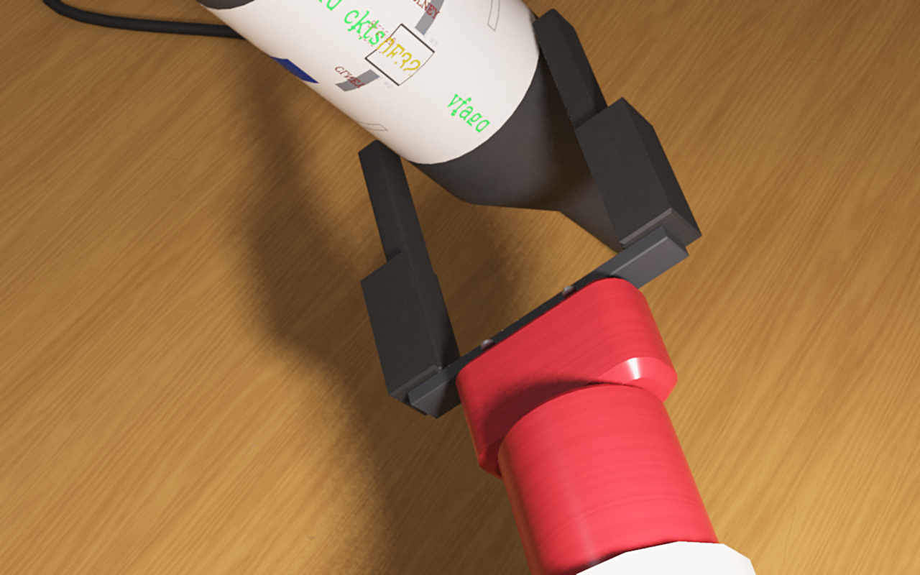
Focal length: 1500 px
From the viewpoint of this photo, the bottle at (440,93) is 538 millimetres away.
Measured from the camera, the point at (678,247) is 486 millimetres away.
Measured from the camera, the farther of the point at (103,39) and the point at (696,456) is the point at (103,39).
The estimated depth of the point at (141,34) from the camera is 806 millimetres.
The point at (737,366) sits 666 millimetres from the camera.
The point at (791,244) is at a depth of 715 millimetres.
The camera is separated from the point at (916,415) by 651 millimetres.
